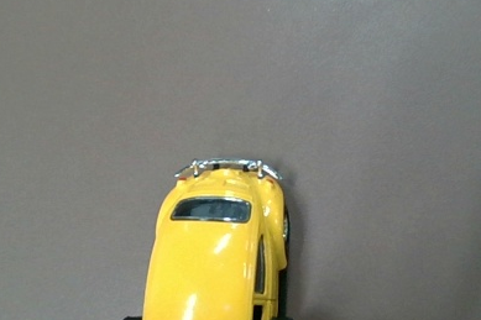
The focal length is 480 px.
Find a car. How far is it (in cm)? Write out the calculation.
Pixel: (215, 283)
Edges: (143, 302), (276, 315)
Size in pixels = sqrt((276 - 143)**2 + (315 - 302)**2) = 134 px
Physical size ~ 4.2 cm
Depth = focal length * physical size / size in pixels = 480 * 4.2 / 134 = 15.0 cm
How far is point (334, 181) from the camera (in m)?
0.18
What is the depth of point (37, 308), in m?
0.19
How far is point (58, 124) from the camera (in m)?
0.21
